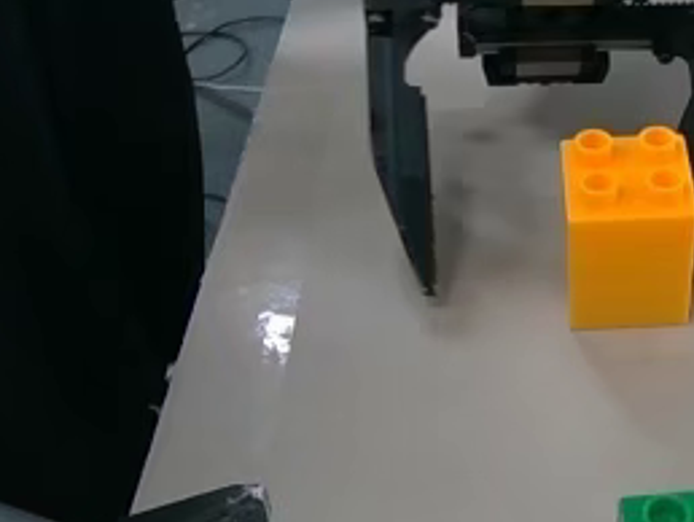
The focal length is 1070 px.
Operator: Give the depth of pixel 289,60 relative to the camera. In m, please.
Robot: 0.347
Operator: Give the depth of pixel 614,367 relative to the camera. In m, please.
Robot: 0.237
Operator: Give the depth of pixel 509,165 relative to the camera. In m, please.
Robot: 0.295
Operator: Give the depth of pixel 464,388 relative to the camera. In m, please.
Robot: 0.240
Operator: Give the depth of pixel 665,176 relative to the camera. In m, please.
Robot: 0.232
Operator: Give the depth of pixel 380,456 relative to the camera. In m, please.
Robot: 0.230
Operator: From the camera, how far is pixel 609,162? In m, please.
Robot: 0.240
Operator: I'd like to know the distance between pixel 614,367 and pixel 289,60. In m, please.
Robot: 0.159
